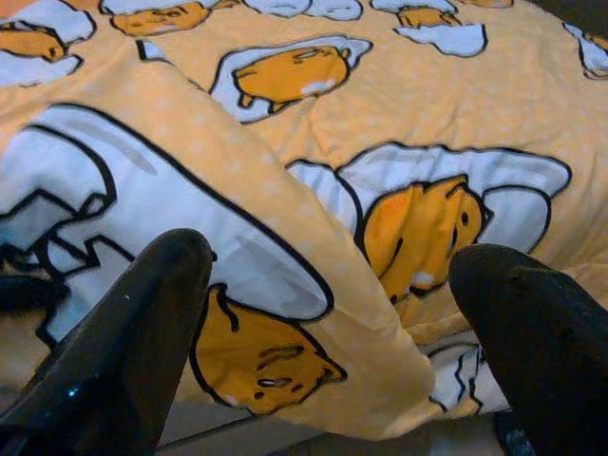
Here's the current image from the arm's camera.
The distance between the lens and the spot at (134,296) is 7 cm.
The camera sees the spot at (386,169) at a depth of 36 cm.
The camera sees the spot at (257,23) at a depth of 53 cm.
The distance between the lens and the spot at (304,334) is 32 cm.
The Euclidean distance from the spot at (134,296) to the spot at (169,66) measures 30 cm.
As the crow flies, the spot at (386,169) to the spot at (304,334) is 17 cm.
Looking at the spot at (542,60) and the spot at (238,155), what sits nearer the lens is the spot at (238,155).
